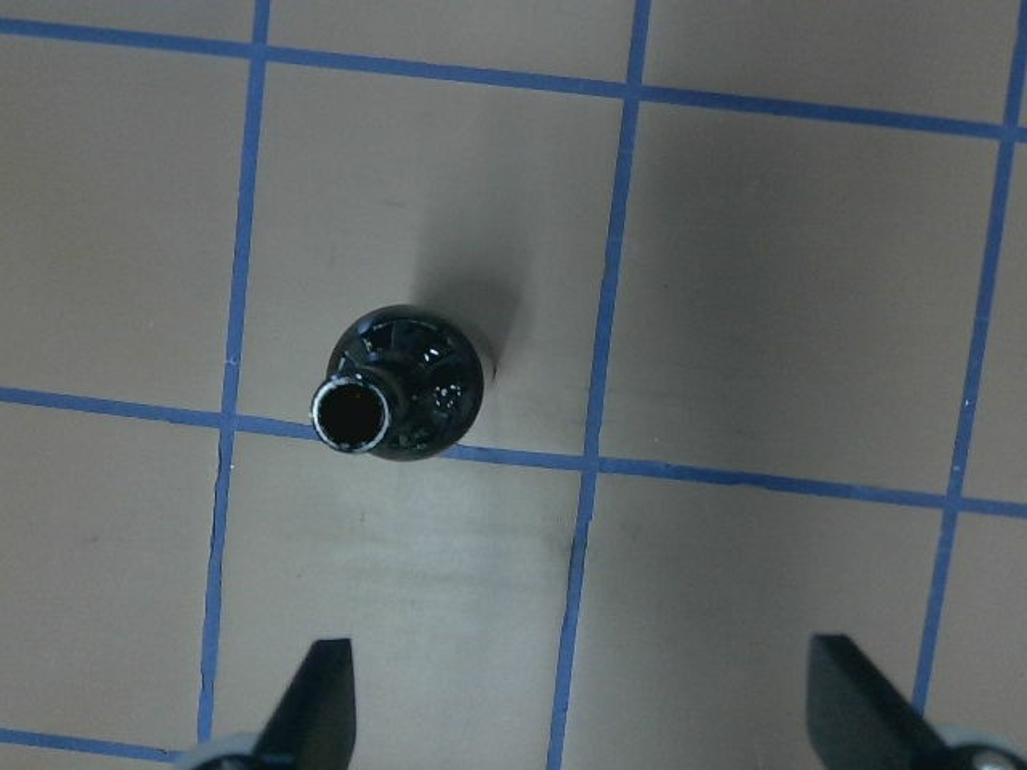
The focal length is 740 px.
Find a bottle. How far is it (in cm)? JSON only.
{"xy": [401, 393], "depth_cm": 25.2}
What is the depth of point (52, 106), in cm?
47.5
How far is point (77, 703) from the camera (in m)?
0.509
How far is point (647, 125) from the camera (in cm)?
47.2
